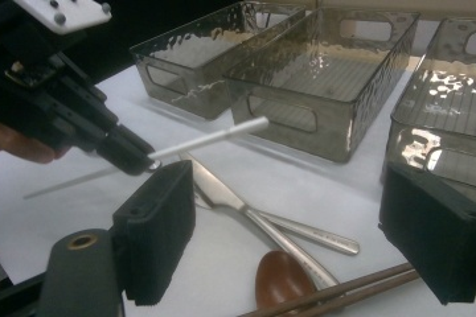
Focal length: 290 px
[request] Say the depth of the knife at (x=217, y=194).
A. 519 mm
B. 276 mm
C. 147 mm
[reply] B
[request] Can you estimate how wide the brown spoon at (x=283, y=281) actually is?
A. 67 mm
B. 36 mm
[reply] B
